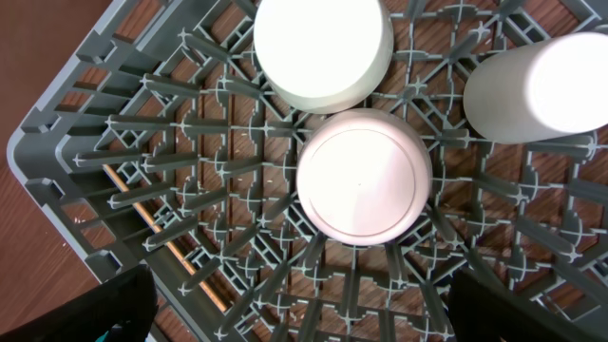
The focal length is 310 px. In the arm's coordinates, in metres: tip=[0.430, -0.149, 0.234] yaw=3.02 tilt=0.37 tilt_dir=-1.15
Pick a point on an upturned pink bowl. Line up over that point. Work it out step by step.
Upturned pink bowl: pixel (362, 176)
Spot straight below the gripper: (339, 193)
Gap right in the picture: about 0.017 m
Gap up in the picture: about 0.014 m
Picture right, in the arm's axes = (cos(yaw), sin(yaw)) = (cos(3.02), sin(3.02)) = (-0.993, 0.121)
Picture up, in the arm's axes = (-sin(yaw), cos(yaw)) = (-0.121, -0.993)
Move = gap right * picture right + gap up * picture up = 0.017 * (-0.993, 0.121) + 0.014 * (-0.121, -0.993) = (-0.019, -0.012) m
Goal = tip + move = (0.430, -0.149) + (-0.019, -0.012) = (0.411, -0.161) m
Length of the move = sqrt((-0.019)^2 + (-0.012)^2) = 0.022 m
Already lined up (within 0.02 m)? 0.022 >= 0.02, so no
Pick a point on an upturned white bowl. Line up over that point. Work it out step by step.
Upturned white bowl: pixel (323, 47)
Spot straight below the gripper: (339, 193)
Gap right in the picture: about -0.013 m
Gap up in the picture: about 0.109 m
Picture right, in the arm's axes = (cos(yaw), sin(yaw)) = (cos(3.02), sin(3.02)) = (-0.993, 0.121)
Picture up, in the arm's axes = (-sin(yaw), cos(yaw)) = (-0.121, -0.993)
Move = gap right * picture right + gap up * picture up = -0.013 * (-0.993, 0.121) + 0.109 * (-0.121, -0.993) = (0.000, -0.110) m
Goal = tip + move = (0.430, -0.149) + (0.000, -0.110) = (0.430, -0.259) m
Length of the move = sqrt(0.000^2 + (-0.110)^2) = 0.110 m
Already lined up (within 0.02 m)? 0.110 >= 0.02, so no
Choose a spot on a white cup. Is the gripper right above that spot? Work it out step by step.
White cup: pixel (537, 85)
Spot straight below the gripper: (339, 193)
Gap right in the picture: about 0.118 m
Gap up in the picture: about 0.074 m
Picture right, in the arm's axes = (cos(yaw), sin(yaw)) = (cos(3.02), sin(3.02)) = (-0.993, 0.121)
Picture up, in the arm's axes = (-sin(yaw), cos(yaw)) = (-0.121, -0.993)
Move = gap right * picture right + gap up * picture up = 0.118 * (-0.993, 0.121) + 0.074 * (-0.121, -0.993) = (-0.126, -0.059) m
Goal = tip + move = (0.430, -0.149) + (-0.126, -0.059) = (0.304, -0.208) m
Length of the move = sqrt((-0.126)^2 + (-0.059)^2) = 0.139 m
Lined up (within 0.02 m)? 0.139 >= 0.02, so no
